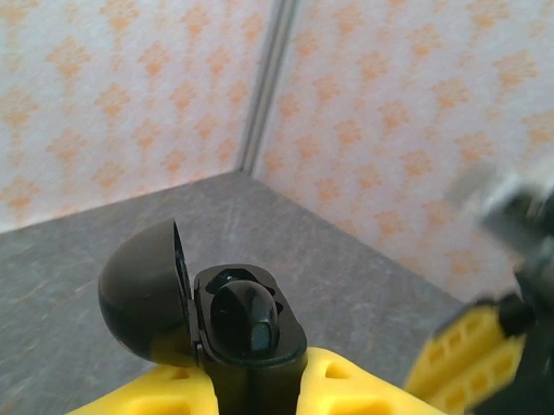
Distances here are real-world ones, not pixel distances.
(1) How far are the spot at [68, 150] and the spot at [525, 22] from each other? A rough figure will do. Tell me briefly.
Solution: Best guess: 67 cm.
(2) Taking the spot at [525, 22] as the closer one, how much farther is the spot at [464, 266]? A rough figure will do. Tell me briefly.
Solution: Roughly 12 cm farther from the camera.
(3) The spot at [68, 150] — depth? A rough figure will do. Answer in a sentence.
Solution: I'd estimate 60 cm.
